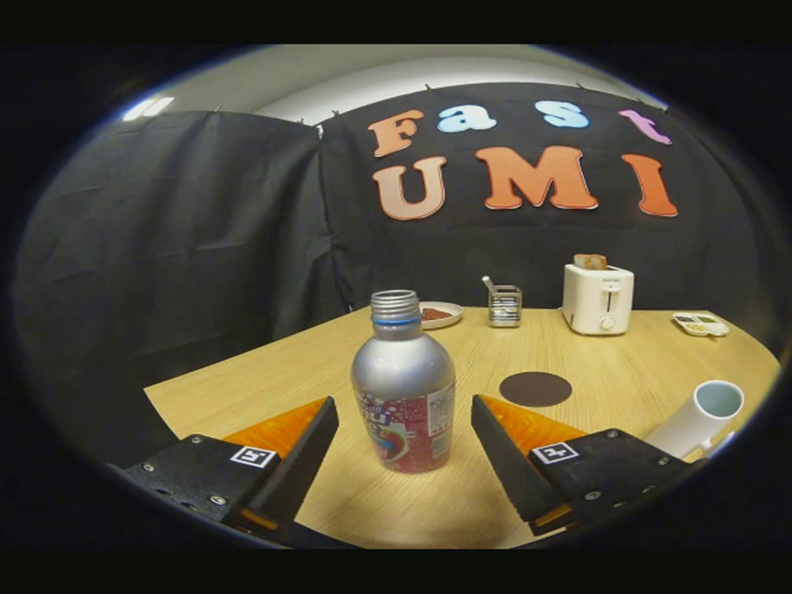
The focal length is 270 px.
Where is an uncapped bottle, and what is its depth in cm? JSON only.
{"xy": [404, 388], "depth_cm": 15.8}
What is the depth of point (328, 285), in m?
1.164
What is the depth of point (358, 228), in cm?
111.0
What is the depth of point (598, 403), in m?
0.238
